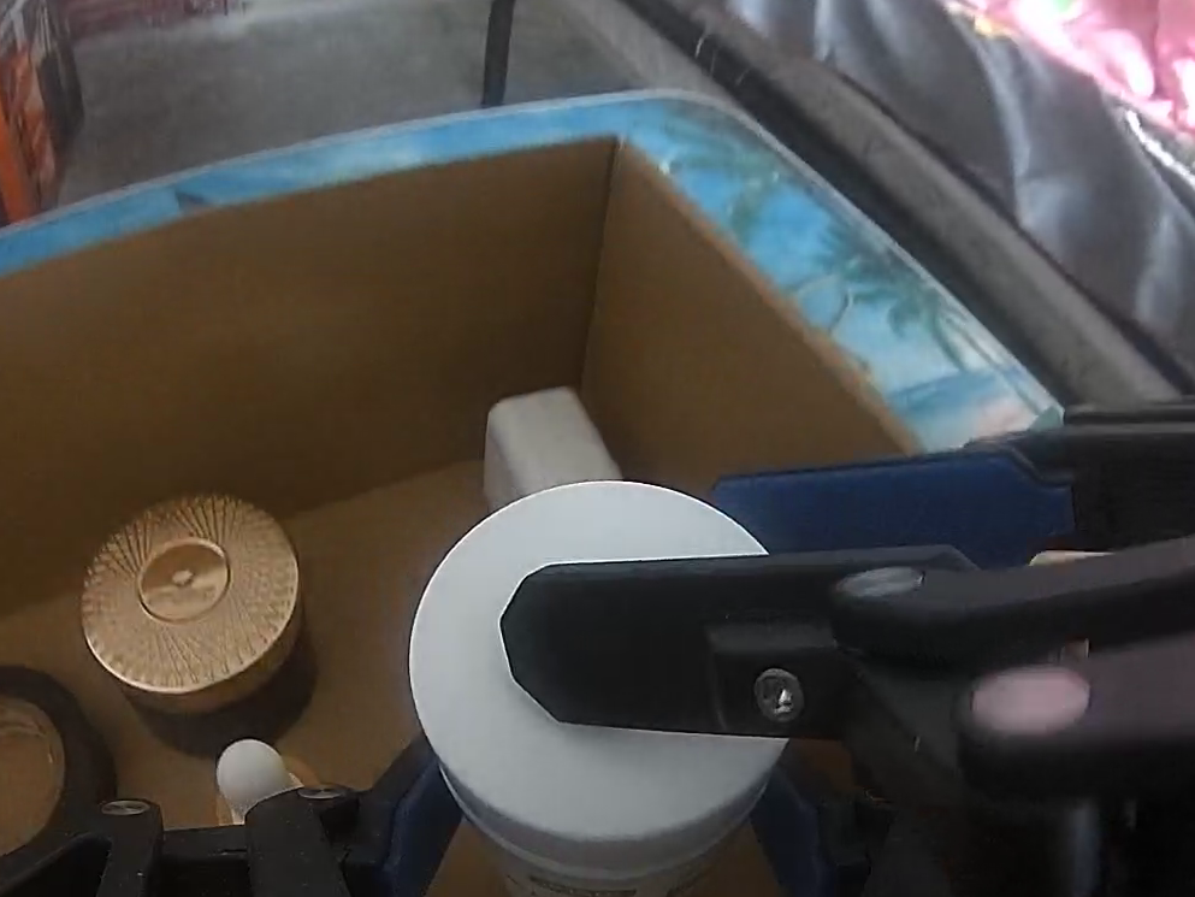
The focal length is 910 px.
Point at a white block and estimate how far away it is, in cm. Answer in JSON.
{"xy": [550, 447], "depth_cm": 23.6}
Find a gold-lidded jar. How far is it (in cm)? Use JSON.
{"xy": [191, 609], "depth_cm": 19.1}
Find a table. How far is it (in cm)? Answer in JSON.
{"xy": [857, 278], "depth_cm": 38.2}
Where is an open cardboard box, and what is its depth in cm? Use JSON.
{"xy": [3, 459], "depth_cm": 18.9}
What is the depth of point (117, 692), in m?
0.22
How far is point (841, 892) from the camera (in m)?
0.10
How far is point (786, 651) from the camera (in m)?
0.08
